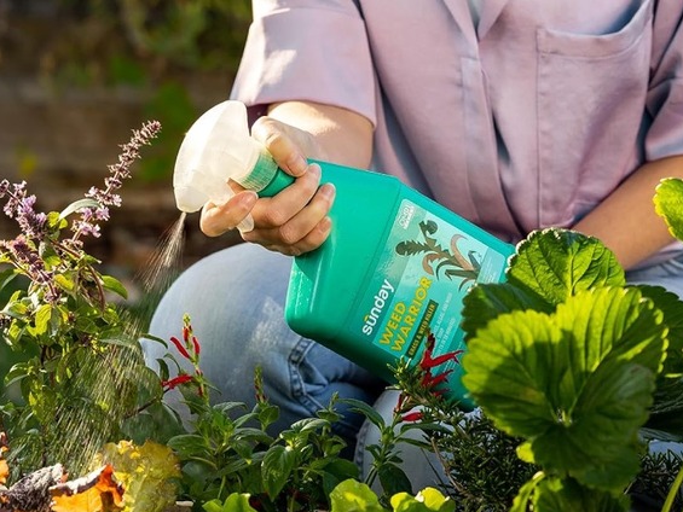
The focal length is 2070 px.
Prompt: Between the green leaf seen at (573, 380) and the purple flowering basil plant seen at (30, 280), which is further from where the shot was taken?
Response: Looks like the purple flowering basil plant.

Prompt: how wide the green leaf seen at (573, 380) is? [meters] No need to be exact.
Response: 0.10 meters, roughly.

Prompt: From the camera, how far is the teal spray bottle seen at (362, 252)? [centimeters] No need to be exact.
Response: Depth: 143 centimeters.

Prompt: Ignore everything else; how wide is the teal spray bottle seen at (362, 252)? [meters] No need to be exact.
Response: 0.13 meters or so.

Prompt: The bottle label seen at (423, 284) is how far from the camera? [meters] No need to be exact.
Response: Roughly 1.44 meters from the viewpoint.

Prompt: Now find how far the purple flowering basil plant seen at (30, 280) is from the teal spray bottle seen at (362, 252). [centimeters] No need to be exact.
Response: Just about 23 centimeters.

